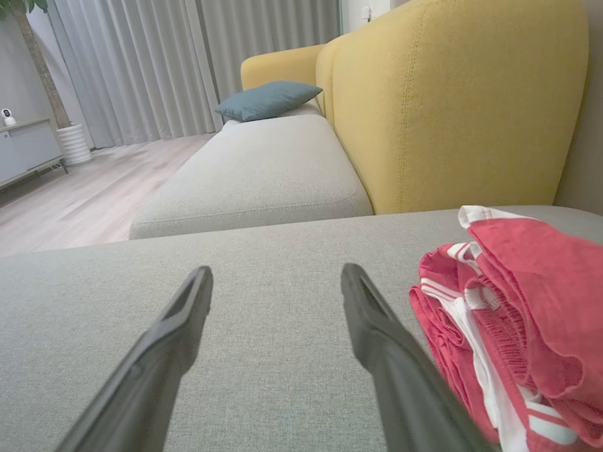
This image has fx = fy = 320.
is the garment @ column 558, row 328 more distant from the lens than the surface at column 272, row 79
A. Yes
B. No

B

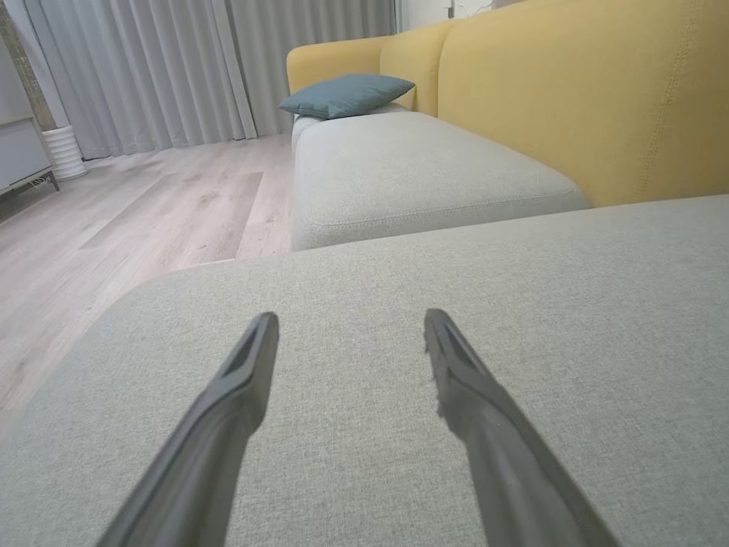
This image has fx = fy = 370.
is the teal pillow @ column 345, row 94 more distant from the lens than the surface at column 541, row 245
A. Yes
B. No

A

